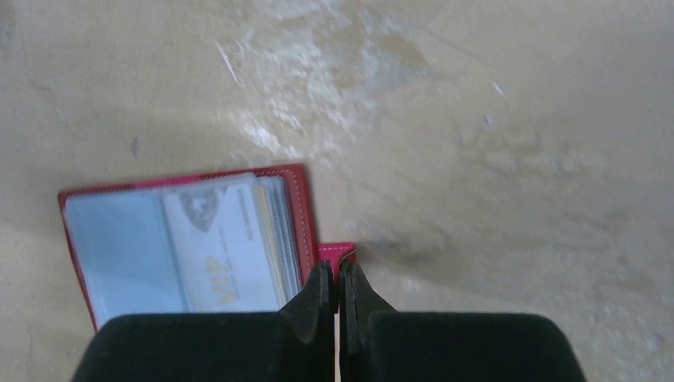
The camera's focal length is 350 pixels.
Pixel (71,224) lies at roughly 21 cm from the camera.
The range from the camera to pixel (446,165) is 15 cm.
In terms of distance to the camera, between pixel (286,159) and pixel (567,109) the larger belongs to pixel (286,159).
Measured from the camera, the closer of pixel (528,140) and pixel (256,199) is pixel (528,140).
The z-distance from the camera to pixel (431,162) is 15 cm.
A straight line from pixel (528,140) to pixel (286,159) would be 11 cm long.
